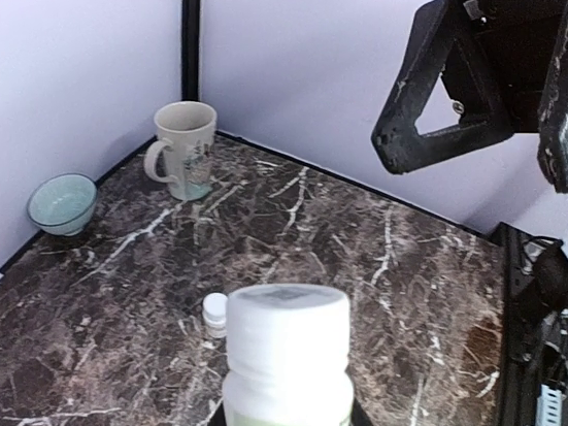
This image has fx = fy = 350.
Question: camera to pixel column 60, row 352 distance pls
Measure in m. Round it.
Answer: 0.35 m

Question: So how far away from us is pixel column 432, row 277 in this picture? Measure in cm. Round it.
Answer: 51 cm

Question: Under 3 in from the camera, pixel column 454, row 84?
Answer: No

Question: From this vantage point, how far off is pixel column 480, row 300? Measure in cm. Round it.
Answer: 49 cm

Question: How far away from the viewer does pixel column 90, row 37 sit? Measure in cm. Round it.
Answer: 45 cm

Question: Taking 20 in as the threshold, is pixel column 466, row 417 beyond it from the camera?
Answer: No

